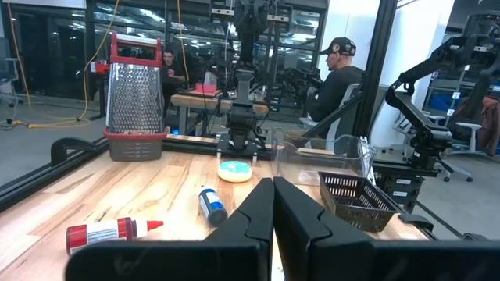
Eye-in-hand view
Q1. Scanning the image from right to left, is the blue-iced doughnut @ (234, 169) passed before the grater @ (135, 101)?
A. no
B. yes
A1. B

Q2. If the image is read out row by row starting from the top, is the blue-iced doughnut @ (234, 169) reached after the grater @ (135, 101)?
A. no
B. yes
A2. B

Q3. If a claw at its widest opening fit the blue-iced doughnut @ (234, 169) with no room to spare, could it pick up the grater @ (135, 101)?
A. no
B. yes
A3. A

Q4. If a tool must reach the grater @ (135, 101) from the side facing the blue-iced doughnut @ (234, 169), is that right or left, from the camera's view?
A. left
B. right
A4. B

